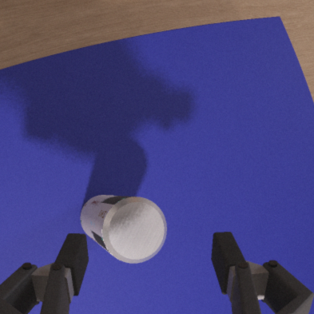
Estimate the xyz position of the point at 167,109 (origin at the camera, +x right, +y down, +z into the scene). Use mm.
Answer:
(13, -61, 415)

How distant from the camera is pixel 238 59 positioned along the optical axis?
0.466 m

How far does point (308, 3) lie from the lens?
5.370 feet

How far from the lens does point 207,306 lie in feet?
1.336

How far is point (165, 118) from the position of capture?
412mm

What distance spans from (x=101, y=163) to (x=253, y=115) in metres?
0.235

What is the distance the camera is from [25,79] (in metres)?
0.353

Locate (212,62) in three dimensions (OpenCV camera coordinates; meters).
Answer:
(0.079, -0.134, 0.448)

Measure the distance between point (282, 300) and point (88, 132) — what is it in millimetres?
297

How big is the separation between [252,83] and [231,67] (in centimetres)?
4.2

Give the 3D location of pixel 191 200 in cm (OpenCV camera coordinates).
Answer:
(4.4, 5.5, 41.4)

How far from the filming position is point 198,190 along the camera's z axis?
41.8cm

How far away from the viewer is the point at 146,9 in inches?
48.89

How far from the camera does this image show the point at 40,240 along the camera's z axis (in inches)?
13.46

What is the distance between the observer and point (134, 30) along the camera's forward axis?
3.978ft
